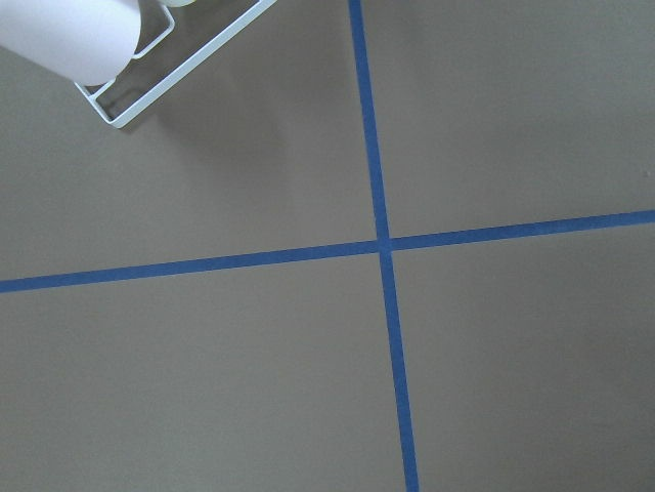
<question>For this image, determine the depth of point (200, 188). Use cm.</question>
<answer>38.4 cm.</answer>
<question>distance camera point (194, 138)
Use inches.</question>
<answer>The depth is 15.2 in.</answer>
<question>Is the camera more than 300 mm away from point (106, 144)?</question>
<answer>Yes.</answer>
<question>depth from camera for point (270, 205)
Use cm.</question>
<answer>38.0 cm, roughly.</answer>
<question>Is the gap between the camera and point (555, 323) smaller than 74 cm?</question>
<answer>Yes.</answer>
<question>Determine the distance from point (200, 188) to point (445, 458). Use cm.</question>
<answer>About 28.7 cm.</answer>
